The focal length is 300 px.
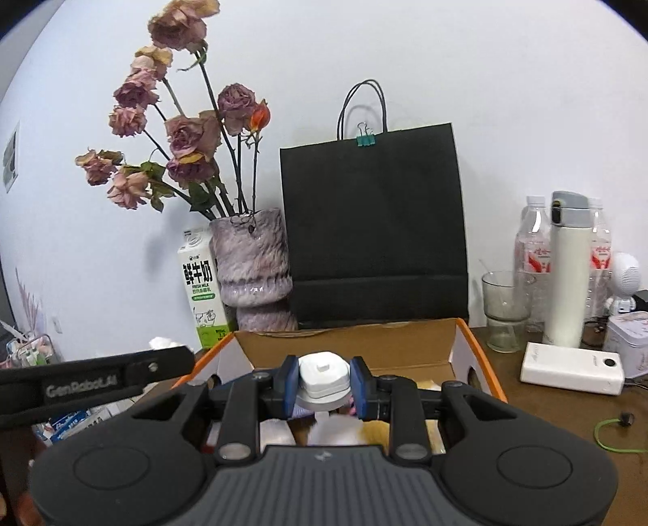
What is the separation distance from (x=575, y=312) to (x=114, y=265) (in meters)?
1.070

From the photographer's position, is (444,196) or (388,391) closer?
(388,391)

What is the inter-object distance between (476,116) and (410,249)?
0.270 meters

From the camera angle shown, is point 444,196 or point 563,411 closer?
point 563,411

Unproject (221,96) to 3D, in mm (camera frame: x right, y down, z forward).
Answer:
(-137, -259, 322)

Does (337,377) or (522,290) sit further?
(522,290)

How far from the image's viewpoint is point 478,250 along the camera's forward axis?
1.520 ft

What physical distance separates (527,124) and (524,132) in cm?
1.8

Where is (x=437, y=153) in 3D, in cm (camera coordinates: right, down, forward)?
(14.2, -17.6, 33.4)

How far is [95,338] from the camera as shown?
2.967 ft

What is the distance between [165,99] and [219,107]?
366mm

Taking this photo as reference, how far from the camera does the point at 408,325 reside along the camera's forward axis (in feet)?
1.259

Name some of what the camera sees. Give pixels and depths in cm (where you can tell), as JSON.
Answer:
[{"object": "white thermos", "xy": [567, 270], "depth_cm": 29.7}, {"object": "white power bank", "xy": [573, 372], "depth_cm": 26.0}, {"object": "green cord", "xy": [598, 440]}, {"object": "clear glass", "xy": [504, 311]}, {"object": "brown desk", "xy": [559, 413], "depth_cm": 24.1}]

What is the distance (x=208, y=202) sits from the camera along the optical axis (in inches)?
17.69

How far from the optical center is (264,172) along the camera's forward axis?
524 mm

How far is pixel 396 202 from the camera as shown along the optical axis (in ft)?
1.254

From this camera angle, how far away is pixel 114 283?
0.764 metres

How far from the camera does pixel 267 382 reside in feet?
0.331
